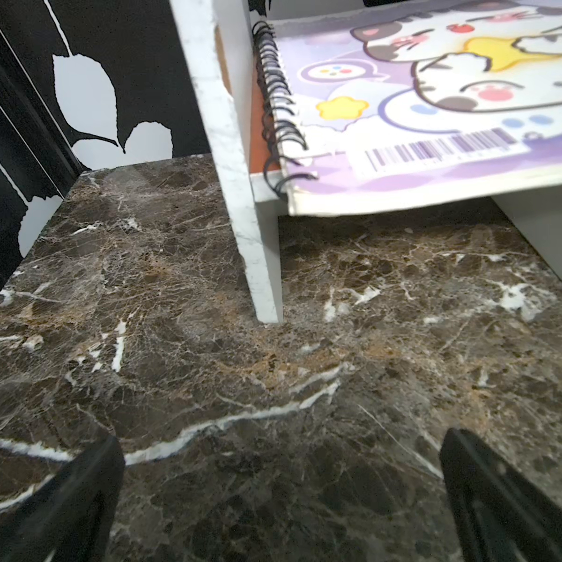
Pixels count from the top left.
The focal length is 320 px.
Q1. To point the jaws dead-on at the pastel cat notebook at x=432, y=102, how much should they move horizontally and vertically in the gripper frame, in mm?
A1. To line the gripper up with the pastel cat notebook at x=432, y=102 in its own frame, it should move 55 mm right and 88 mm up.

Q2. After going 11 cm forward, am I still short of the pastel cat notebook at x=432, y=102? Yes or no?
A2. no

